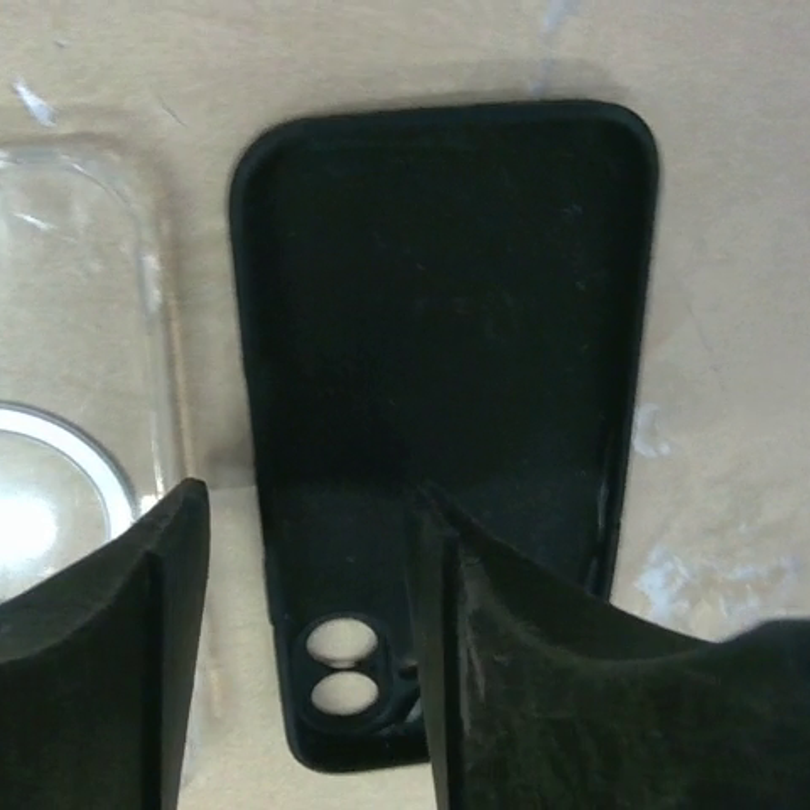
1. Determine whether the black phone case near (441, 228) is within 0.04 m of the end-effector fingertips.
No
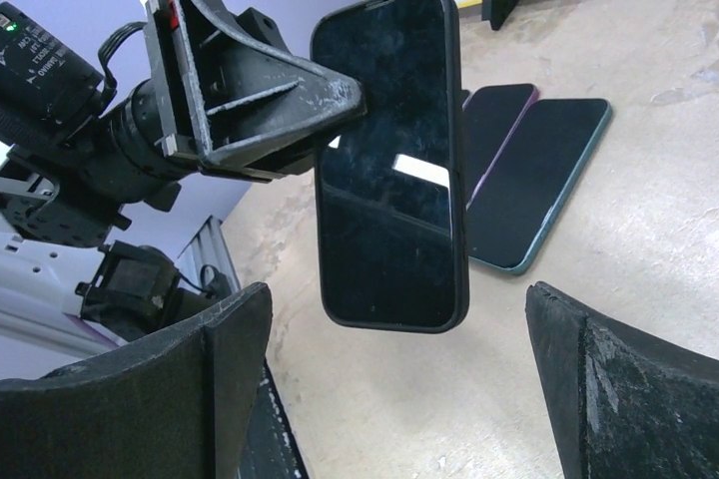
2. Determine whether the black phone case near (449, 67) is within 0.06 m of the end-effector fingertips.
No
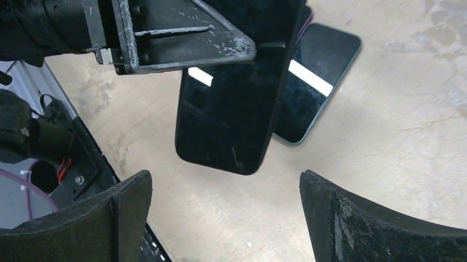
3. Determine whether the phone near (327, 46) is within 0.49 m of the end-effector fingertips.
Yes
